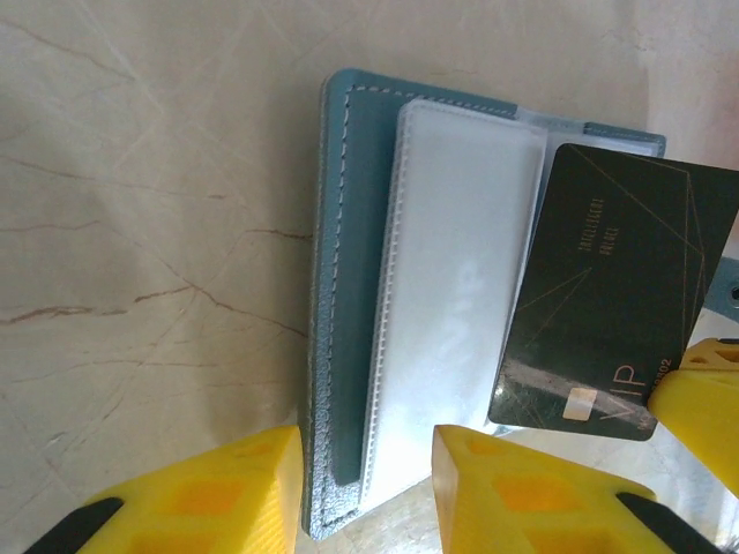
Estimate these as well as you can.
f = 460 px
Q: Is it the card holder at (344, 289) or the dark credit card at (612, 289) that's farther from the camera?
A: The dark credit card
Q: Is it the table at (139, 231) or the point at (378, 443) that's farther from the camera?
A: The point at (378, 443)
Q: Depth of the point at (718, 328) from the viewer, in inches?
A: 11.3 inches
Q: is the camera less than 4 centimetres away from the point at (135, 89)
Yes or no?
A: No
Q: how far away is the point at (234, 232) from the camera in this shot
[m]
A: 0.088 metres
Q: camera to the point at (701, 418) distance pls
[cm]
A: 13.0 centimetres
